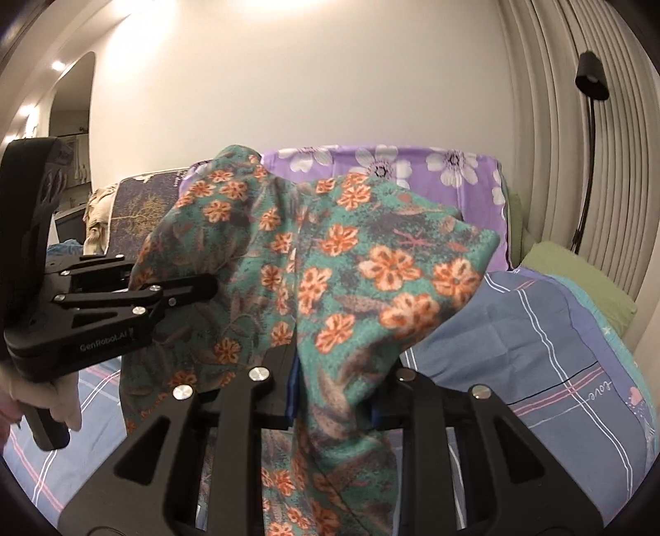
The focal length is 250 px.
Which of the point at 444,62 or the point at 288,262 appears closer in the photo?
the point at 288,262

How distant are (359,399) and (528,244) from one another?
1206 millimetres

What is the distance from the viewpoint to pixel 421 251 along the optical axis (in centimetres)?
9.1

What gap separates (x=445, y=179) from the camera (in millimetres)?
905

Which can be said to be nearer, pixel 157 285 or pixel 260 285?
pixel 157 285

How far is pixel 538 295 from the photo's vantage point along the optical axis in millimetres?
466

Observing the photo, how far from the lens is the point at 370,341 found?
0.248 ft

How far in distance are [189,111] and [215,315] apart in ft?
4.342

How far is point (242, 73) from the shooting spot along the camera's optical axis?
3.044 ft

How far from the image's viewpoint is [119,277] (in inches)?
5.47

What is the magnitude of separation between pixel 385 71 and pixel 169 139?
1137 mm

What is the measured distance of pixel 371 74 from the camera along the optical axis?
36.05 inches

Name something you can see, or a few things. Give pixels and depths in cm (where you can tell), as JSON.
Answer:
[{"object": "blue plaid sheet", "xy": [516, 338], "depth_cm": 41.7}, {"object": "green pillow", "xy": [578, 276]}, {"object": "garment", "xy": [330, 268], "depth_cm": 10.8}, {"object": "black floor lamp", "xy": [592, 83]}]

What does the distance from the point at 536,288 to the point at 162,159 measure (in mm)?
1654

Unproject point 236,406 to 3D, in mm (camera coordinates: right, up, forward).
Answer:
(-29, -44, 64)

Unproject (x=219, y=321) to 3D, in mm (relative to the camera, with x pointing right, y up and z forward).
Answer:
(-78, -42, 163)

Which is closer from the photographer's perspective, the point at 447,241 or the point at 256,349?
the point at 447,241

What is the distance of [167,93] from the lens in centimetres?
94.9
